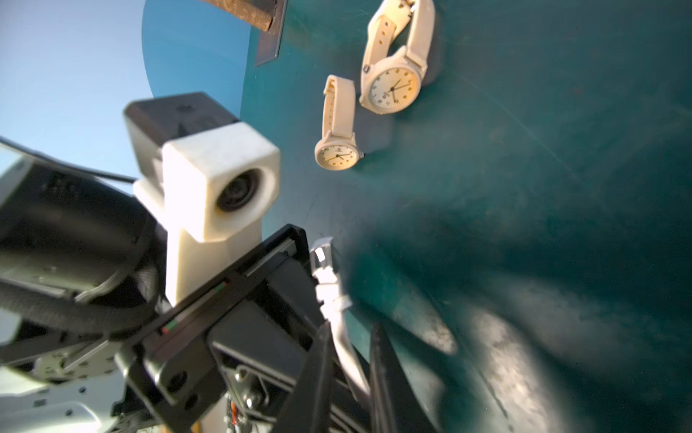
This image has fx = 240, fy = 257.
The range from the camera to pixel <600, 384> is 3 inches.
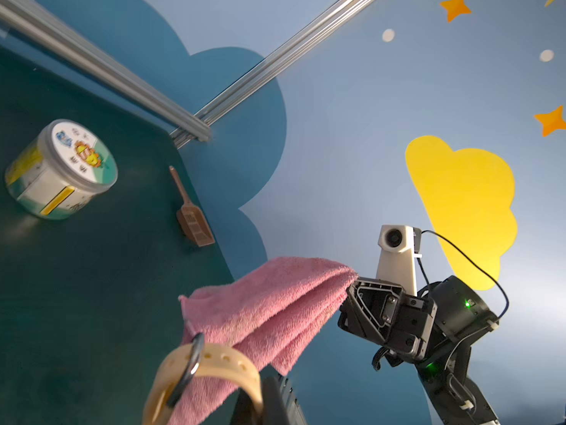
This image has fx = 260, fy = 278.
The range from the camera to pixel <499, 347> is 23 inches.
